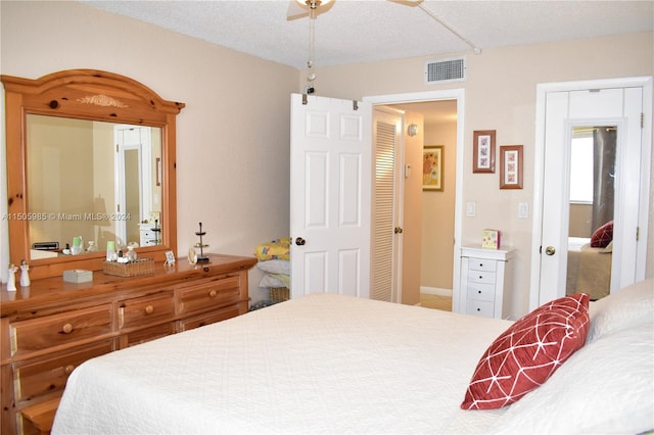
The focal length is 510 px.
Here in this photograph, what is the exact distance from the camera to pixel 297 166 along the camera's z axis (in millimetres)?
4023

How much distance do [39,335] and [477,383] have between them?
6.61 feet

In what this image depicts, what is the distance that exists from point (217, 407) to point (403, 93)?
341cm

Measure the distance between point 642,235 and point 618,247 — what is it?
0.17 m

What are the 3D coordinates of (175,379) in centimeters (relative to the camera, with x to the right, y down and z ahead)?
(-50, 53, 166)

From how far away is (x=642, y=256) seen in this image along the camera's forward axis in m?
3.53

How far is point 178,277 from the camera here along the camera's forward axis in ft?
9.95

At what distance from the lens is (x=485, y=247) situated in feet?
12.7

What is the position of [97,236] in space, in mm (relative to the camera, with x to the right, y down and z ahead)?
(-1404, 116, 3094)

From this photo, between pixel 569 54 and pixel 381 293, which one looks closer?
pixel 569 54

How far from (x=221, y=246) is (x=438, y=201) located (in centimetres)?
340

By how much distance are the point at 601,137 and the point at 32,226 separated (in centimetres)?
373

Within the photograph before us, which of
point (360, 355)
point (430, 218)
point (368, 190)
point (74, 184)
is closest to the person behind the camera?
point (360, 355)

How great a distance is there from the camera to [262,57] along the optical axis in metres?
4.30

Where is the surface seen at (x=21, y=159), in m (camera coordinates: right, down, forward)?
(-1.62, -0.31, 2.68)

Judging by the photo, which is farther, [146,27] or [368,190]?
[368,190]

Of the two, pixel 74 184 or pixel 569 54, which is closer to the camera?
pixel 74 184

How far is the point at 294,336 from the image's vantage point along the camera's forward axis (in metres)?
2.14

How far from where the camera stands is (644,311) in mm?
1514

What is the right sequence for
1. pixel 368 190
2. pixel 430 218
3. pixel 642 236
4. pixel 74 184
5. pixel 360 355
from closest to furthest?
pixel 360 355 < pixel 74 184 < pixel 642 236 < pixel 368 190 < pixel 430 218

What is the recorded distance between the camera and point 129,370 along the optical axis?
1.74 metres

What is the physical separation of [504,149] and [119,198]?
2812 mm

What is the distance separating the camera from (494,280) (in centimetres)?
376
